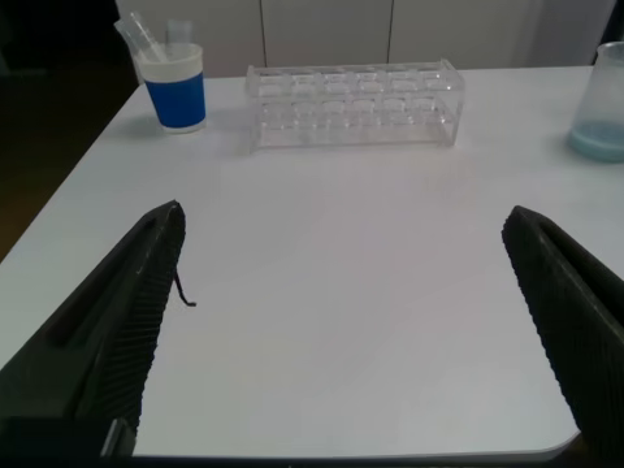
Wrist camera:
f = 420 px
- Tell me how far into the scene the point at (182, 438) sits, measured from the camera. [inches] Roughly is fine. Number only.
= 9
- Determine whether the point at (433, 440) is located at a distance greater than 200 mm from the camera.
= Yes.
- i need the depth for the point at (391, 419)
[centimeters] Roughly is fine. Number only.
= 25
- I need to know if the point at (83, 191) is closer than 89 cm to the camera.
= Yes.
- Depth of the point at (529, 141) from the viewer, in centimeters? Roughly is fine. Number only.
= 49
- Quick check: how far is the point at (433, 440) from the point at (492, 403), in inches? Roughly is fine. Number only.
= 2
